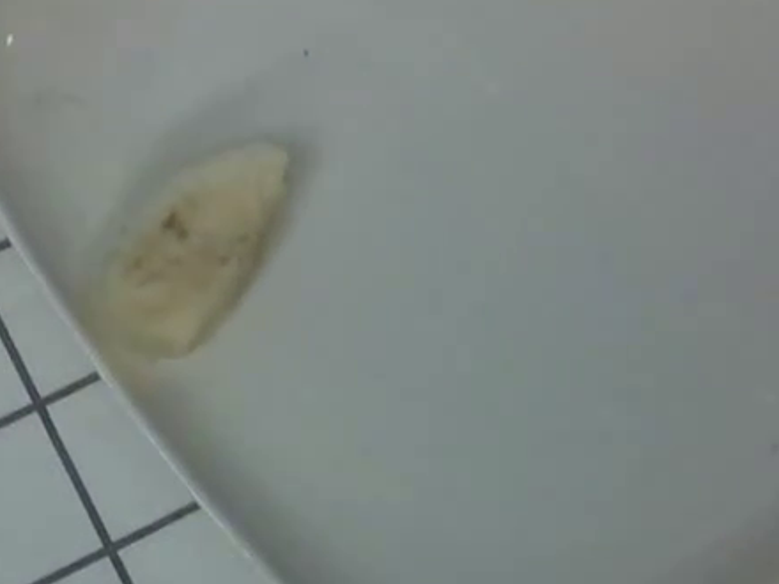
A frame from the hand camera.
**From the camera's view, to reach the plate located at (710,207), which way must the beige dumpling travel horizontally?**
Right.

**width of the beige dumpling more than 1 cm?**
Yes.

